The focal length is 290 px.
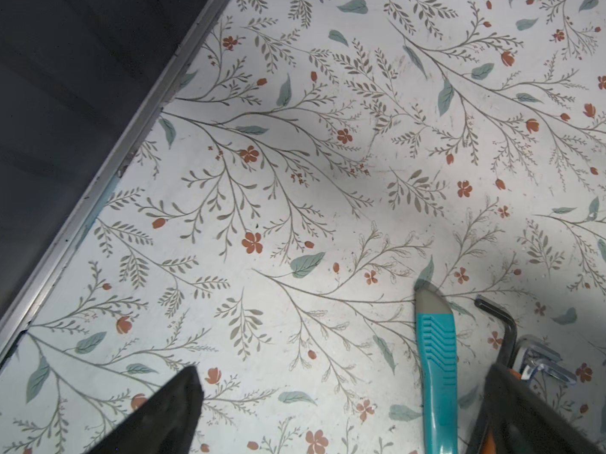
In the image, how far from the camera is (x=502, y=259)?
0.847 feet

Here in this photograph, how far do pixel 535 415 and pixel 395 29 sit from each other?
32.7 cm

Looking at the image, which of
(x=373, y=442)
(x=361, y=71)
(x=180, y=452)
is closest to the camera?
(x=180, y=452)

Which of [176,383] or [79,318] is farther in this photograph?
[79,318]

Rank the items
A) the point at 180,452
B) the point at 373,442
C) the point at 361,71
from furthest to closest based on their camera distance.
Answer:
1. the point at 361,71
2. the point at 373,442
3. the point at 180,452

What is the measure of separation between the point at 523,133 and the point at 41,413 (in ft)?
1.580

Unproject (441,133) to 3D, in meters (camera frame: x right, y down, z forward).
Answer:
(0.141, -0.088, 0.273)

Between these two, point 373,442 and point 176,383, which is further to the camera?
point 373,442

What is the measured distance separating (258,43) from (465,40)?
8.59 inches

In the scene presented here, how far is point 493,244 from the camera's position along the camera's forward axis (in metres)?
0.260

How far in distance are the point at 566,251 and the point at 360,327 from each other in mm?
221

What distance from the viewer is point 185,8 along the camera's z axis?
12.53 inches

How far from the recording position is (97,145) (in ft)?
1.009

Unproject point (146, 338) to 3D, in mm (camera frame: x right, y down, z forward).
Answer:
(-124, 84, 257)

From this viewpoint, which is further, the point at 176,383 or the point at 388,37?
the point at 388,37

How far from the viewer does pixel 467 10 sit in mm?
289

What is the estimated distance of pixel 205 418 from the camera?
249 millimetres

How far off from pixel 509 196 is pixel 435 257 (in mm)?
100

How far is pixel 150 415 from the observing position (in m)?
0.080

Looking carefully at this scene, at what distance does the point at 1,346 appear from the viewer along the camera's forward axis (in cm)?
29.3

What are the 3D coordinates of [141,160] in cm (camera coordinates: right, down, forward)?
(-13.8, -5.5, 27.3)

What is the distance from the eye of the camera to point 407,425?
244 mm

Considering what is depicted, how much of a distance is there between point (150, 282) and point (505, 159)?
349 millimetres
